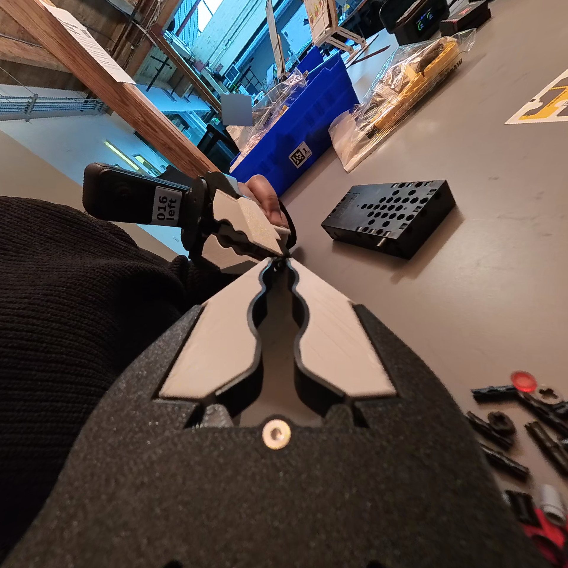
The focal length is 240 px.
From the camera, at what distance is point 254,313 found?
0.096 metres

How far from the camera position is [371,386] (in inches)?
2.61

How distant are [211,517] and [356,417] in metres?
0.038

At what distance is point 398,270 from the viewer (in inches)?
7.22

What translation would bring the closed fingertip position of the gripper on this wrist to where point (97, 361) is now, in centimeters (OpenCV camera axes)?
(-15.8, 8.1, 5.0)

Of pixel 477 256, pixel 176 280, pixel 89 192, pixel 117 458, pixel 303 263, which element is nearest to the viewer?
pixel 117 458

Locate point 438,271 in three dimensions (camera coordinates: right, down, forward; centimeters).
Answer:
(10.4, -0.9, 16.0)

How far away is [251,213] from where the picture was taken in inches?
6.95

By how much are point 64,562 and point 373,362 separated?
7.3 centimetres

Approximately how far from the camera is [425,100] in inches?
12.27

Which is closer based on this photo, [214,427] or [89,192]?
[214,427]

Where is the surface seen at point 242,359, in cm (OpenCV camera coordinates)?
(-1.3, 2.3, 7.4)

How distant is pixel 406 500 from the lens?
43mm

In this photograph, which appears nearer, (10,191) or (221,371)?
(221,371)

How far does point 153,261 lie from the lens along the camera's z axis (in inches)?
13.79

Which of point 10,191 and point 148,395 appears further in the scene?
point 10,191

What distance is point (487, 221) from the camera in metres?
0.156

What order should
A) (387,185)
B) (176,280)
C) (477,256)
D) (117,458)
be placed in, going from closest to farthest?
(117,458) → (477,256) → (387,185) → (176,280)

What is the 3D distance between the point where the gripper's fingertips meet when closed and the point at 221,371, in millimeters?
94

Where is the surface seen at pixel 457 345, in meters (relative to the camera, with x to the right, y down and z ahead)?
(0.093, 0.033, 0.128)

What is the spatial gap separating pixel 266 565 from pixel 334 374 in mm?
41

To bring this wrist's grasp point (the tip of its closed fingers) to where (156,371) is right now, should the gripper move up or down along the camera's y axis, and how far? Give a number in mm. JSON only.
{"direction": "down", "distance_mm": 40}

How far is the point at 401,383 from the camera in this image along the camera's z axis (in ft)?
0.220

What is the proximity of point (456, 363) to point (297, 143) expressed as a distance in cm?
45.8

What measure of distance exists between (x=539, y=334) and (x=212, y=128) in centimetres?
223.6

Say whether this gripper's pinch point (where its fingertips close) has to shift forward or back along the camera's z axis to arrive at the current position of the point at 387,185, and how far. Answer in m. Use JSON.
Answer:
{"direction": "forward", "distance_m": 0.064}

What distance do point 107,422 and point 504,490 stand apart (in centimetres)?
13.6
